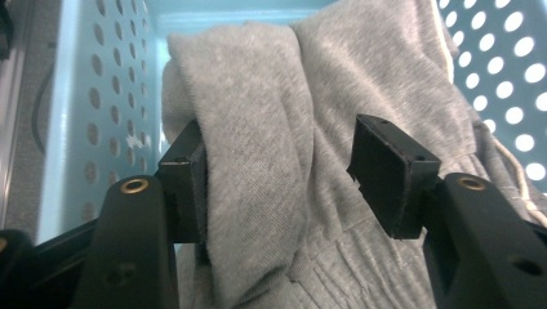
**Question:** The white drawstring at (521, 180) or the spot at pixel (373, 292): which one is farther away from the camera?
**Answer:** The white drawstring at (521, 180).

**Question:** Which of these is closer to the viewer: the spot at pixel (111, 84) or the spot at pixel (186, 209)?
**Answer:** The spot at pixel (186, 209).

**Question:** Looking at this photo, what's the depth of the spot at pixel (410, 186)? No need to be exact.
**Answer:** ~8 centimeters.

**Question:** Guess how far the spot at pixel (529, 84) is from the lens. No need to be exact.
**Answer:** ~14 centimeters.

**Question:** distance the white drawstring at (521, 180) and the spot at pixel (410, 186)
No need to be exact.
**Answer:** ~10 centimeters.

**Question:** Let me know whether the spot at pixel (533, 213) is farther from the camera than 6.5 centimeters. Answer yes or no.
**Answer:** Yes.

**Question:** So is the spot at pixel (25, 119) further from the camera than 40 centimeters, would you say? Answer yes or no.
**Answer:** Yes.

